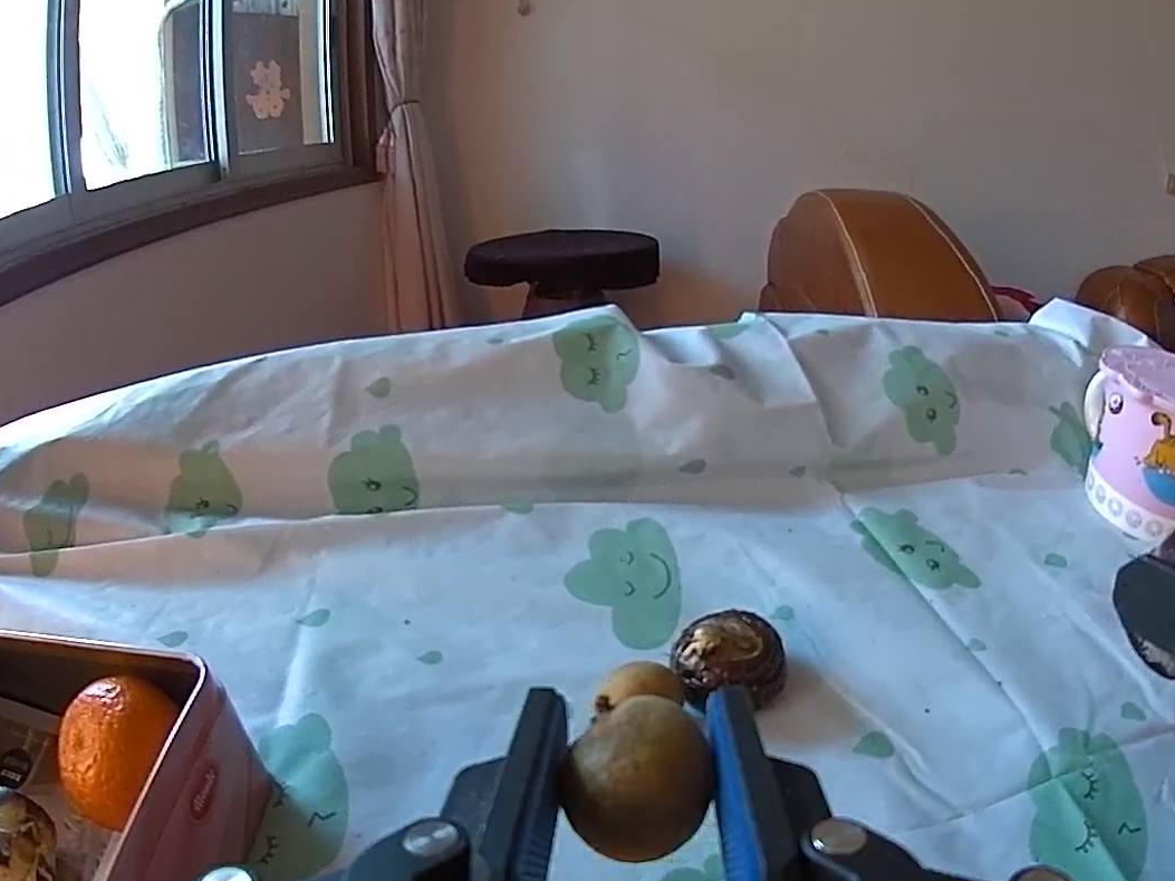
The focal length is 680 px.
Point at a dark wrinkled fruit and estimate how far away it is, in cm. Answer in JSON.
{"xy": [729, 658], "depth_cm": 20.2}
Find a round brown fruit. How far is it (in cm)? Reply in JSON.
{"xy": [636, 792], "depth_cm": 9.8}
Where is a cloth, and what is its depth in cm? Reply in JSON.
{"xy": [455, 577], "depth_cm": 26.2}
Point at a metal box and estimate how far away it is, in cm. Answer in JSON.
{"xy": [204, 784], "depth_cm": 13.9}
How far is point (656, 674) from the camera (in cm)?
19.1
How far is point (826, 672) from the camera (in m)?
0.219
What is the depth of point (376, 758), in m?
0.188
